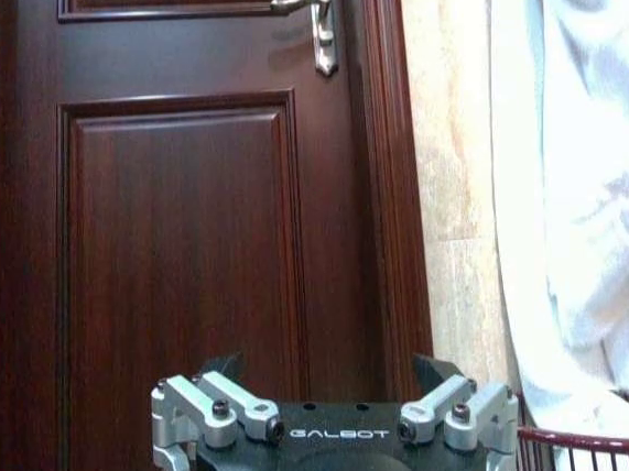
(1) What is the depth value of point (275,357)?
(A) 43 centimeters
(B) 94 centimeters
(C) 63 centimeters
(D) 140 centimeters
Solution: C
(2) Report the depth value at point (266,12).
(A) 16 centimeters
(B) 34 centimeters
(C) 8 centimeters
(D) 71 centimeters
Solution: D
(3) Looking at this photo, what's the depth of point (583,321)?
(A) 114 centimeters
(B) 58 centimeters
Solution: B
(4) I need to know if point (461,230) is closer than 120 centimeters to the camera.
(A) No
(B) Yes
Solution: B
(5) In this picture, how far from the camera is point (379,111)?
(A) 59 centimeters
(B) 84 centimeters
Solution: A
